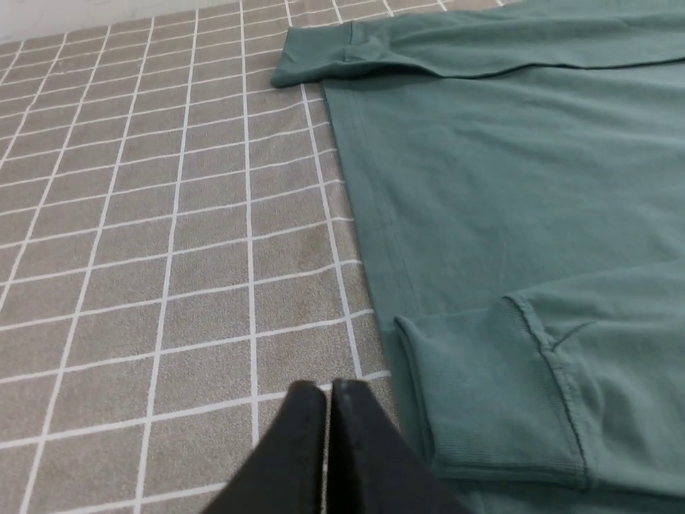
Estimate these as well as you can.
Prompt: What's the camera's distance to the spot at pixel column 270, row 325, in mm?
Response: 313 millimetres.

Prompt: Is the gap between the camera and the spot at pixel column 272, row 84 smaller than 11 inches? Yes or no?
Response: No.

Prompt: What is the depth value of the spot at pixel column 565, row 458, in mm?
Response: 242 millimetres.

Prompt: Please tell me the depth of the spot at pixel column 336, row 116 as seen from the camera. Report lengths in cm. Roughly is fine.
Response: 47 centimetres.

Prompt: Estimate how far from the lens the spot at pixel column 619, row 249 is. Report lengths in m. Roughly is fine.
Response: 0.33 metres.

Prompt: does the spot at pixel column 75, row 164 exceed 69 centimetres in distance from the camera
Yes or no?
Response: No.

